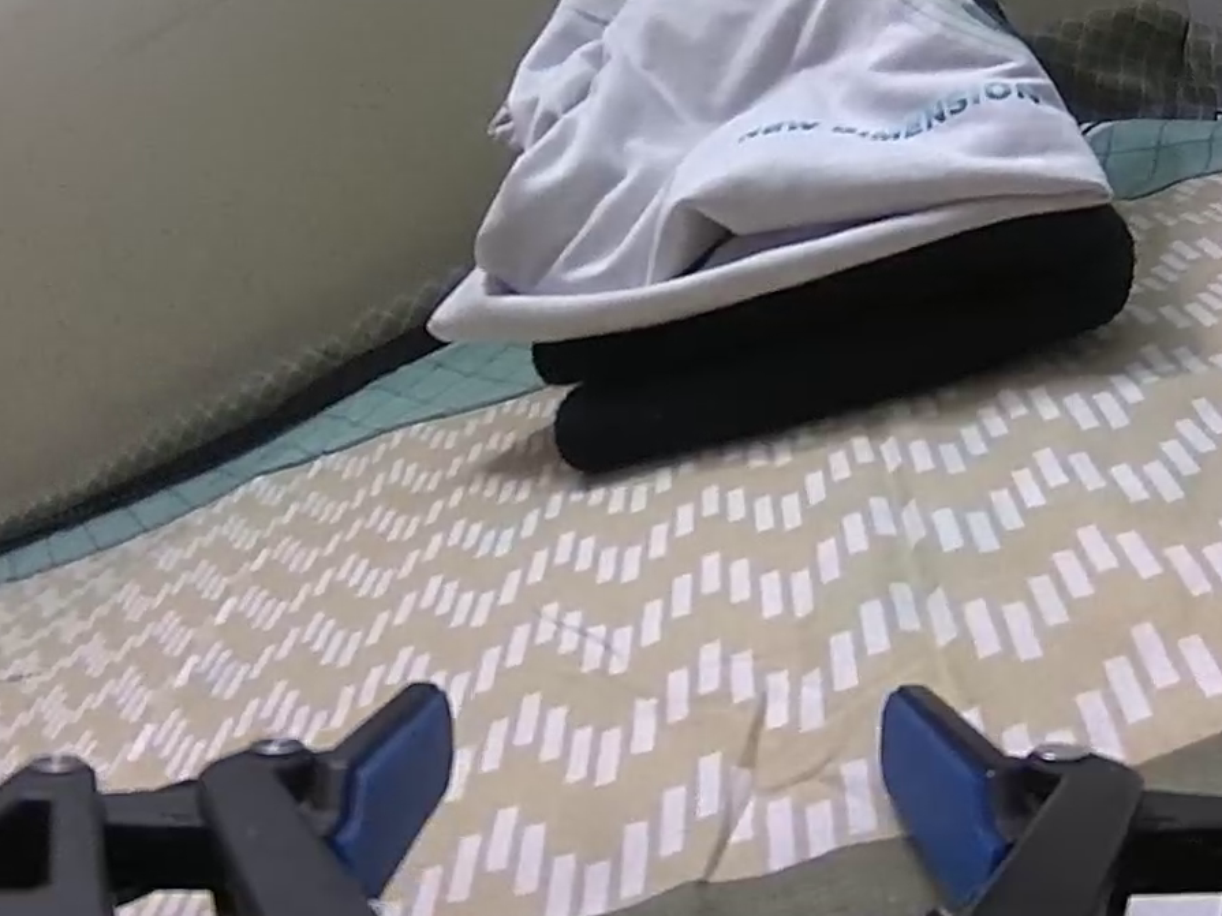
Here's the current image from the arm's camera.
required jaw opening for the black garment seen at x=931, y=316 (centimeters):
4
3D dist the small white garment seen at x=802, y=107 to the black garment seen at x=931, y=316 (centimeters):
9
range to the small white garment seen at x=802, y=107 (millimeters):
314
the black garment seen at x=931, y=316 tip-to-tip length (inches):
7
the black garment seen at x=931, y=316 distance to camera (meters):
0.28
